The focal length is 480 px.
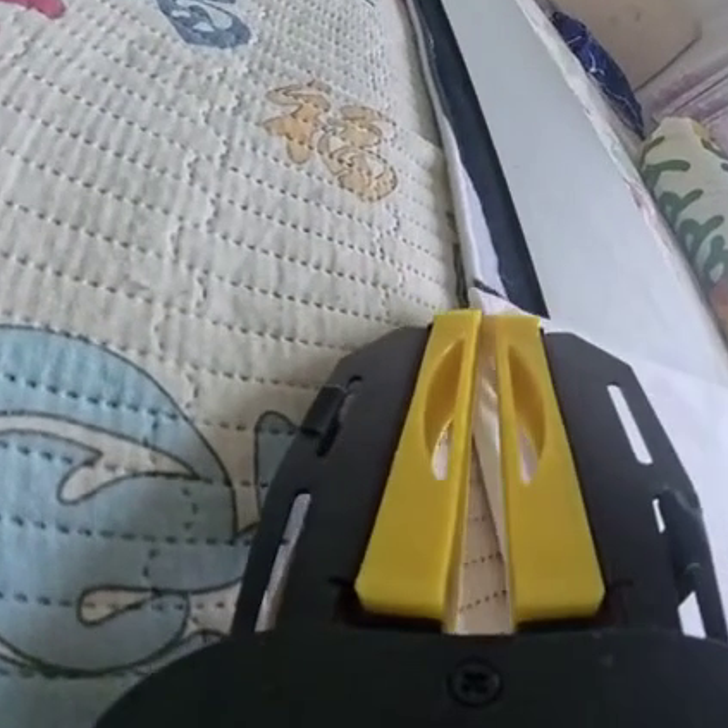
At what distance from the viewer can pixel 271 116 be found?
8.68 inches

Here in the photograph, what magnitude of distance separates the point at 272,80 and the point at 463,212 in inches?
5.46

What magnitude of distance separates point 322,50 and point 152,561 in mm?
293

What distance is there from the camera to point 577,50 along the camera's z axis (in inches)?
71.25

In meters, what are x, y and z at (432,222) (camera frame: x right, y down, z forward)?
(0.038, -0.082, 0.273)

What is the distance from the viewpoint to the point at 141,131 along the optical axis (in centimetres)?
17.0

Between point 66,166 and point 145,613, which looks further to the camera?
point 66,166

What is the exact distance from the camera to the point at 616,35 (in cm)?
214.8

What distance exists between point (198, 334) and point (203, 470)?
0.044m

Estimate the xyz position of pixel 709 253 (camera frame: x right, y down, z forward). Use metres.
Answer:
(1.112, -0.346, 1.263)

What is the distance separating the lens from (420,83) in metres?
0.349

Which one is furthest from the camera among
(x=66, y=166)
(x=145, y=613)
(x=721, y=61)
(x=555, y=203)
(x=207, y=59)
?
(x=721, y=61)

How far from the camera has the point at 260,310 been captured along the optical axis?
0.577 ft

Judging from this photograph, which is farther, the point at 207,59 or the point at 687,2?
the point at 687,2

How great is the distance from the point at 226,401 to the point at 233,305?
0.117 feet

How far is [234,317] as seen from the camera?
16.8 cm

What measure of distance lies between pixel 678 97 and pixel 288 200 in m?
2.989

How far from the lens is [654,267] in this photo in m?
0.655

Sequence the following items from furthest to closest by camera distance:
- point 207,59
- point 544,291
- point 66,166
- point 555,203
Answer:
point 555,203, point 544,291, point 207,59, point 66,166

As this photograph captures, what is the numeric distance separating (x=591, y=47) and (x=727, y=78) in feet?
2.862

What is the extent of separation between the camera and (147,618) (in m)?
0.112

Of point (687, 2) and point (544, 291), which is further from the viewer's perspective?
point (687, 2)

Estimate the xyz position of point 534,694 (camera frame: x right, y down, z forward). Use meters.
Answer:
(0.017, 0.040, 0.048)
